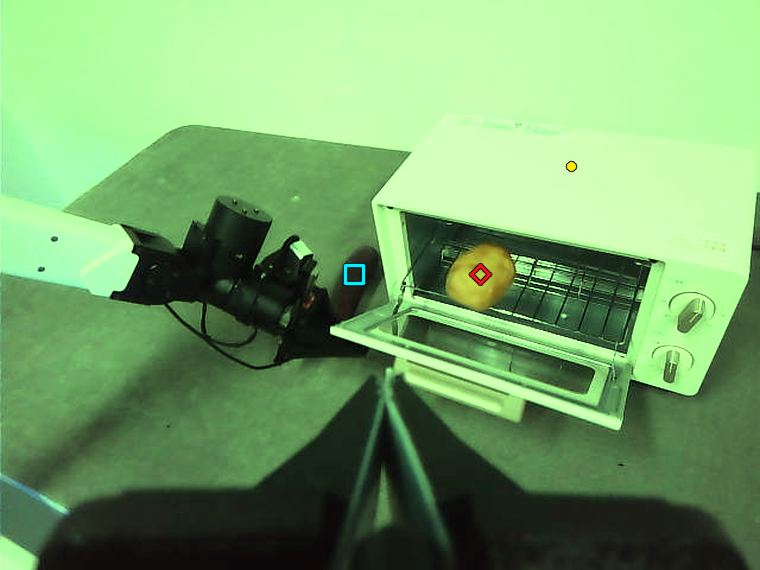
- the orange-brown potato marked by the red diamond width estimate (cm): 6.7
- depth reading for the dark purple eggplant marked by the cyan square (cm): 74.5
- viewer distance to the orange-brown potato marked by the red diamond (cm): 56.9
